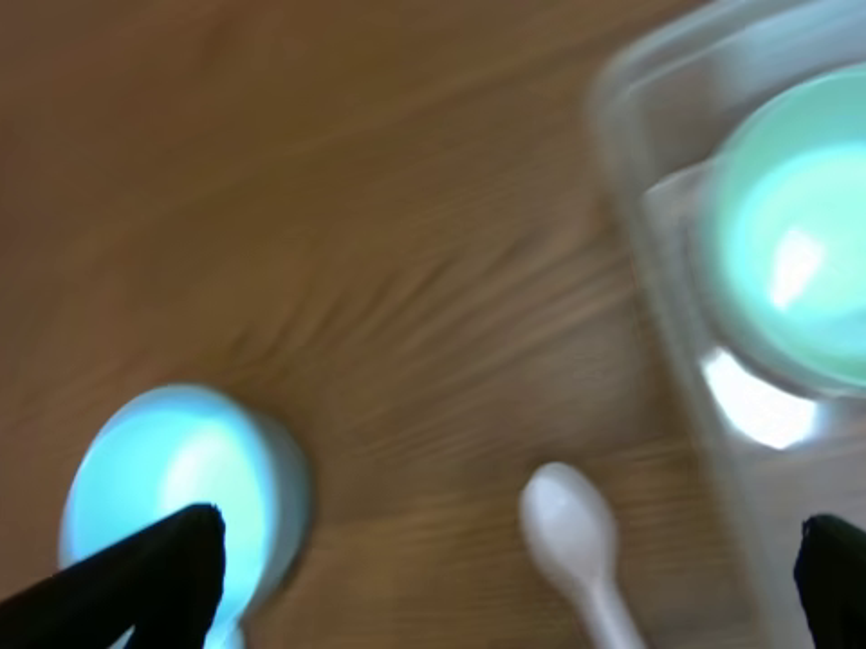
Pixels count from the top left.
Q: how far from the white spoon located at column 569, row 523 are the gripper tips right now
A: The white spoon located at column 569, row 523 is 18.2 cm away.
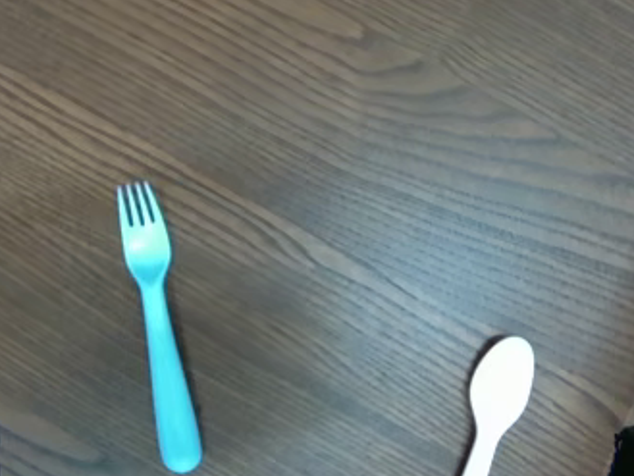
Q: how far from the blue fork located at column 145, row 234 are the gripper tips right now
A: The blue fork located at column 145, row 234 is 26.5 cm away.
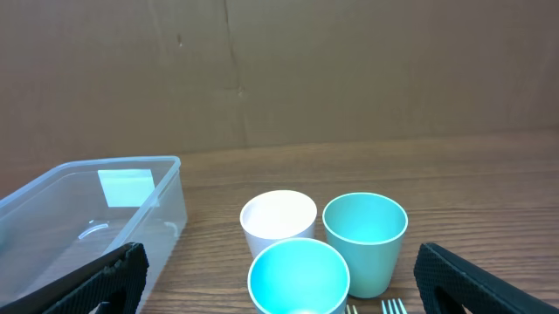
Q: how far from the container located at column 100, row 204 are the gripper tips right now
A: The container located at column 100, row 204 is 42.5 cm away.
